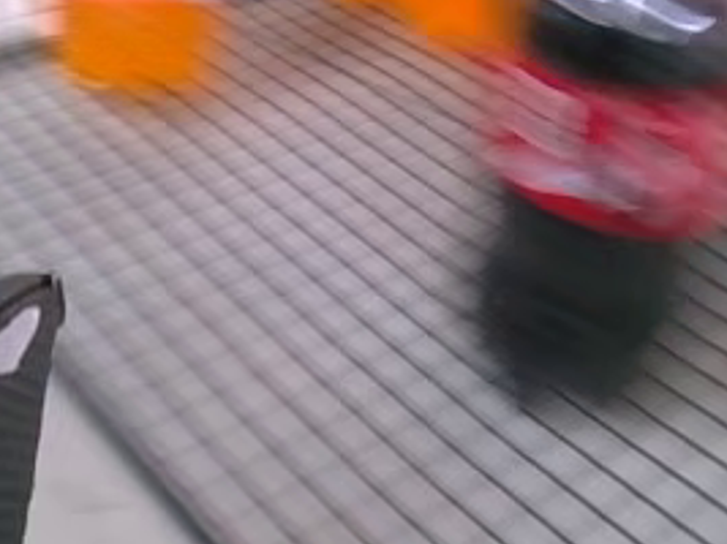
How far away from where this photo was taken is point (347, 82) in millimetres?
423

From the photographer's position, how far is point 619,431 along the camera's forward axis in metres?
0.286

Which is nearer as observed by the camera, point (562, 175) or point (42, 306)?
point (42, 306)

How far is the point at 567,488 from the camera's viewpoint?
10.63 inches

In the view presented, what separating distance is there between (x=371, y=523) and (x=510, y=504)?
0.114ft

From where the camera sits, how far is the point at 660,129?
236 millimetres

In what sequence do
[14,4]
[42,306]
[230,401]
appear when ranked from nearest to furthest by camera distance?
[42,306], [230,401], [14,4]

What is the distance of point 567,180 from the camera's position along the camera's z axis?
244 mm

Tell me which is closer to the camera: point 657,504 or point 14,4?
point 657,504

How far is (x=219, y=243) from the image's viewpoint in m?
0.339

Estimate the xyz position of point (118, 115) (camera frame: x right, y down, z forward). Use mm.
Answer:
(-91, -59, 397)

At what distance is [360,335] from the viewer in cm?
30.8

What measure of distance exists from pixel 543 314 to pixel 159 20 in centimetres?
18.5

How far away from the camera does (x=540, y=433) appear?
0.929ft

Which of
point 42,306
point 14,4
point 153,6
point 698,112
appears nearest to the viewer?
point 42,306

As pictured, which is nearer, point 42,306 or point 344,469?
point 42,306

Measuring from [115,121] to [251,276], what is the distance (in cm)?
10.6

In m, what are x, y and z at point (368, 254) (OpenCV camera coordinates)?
(0.001, -0.006, 0.337)

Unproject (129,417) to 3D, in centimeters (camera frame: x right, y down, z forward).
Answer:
(-6.1, 3.8, 27.8)

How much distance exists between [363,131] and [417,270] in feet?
0.268

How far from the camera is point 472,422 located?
0.284m

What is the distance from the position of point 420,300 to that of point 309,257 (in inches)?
1.52
